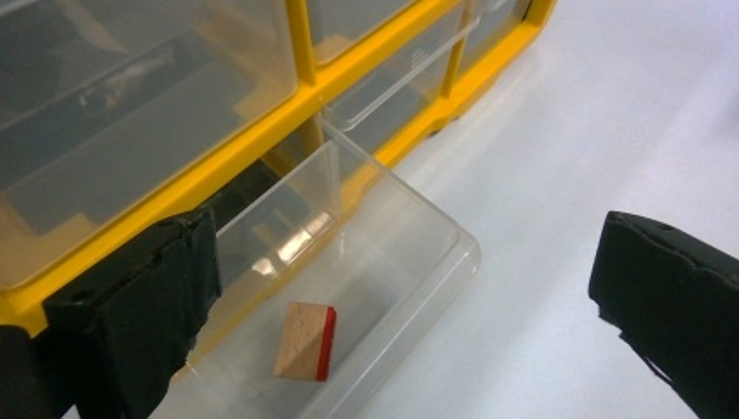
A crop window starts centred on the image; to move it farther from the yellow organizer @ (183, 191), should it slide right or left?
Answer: Right.
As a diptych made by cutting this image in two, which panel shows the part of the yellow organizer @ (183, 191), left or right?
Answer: Left.
